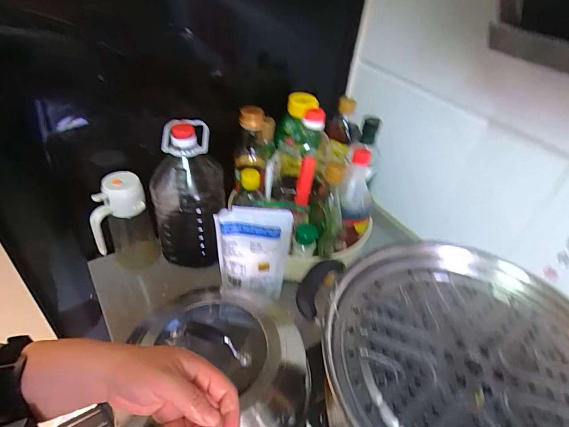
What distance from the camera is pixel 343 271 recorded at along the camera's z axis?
0.407 m

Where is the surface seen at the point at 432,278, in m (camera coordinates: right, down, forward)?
(0.176, 0.077, 0.421)

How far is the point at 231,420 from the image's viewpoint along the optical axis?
1.038 feet

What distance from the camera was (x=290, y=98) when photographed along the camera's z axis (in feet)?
2.162

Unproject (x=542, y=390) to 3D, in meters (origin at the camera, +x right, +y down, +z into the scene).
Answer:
(0.241, 0.165, 0.330)

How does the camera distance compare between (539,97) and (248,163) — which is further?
(248,163)

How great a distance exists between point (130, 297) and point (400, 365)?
1.838 ft

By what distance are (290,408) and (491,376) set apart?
9.76 inches

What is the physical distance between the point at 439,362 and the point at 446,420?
0.052 meters

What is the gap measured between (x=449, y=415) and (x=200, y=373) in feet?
0.725

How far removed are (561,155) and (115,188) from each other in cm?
67.2

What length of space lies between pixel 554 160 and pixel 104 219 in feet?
2.293

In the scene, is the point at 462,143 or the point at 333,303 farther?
the point at 462,143

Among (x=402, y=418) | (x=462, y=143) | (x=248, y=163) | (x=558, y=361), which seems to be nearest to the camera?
(x=402, y=418)

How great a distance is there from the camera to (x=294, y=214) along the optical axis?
1.990 ft

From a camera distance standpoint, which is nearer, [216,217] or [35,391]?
[35,391]

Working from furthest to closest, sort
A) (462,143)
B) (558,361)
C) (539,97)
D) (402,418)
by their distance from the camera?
(462,143) > (539,97) > (558,361) > (402,418)

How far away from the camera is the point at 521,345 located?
36.3cm

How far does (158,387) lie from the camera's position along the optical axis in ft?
0.980

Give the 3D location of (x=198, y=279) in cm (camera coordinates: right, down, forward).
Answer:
(-16.9, 13.0, 70.0)

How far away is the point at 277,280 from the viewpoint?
0.598 metres

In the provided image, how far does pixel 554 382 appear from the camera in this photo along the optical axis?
0.337 metres

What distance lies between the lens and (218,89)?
0.876 meters
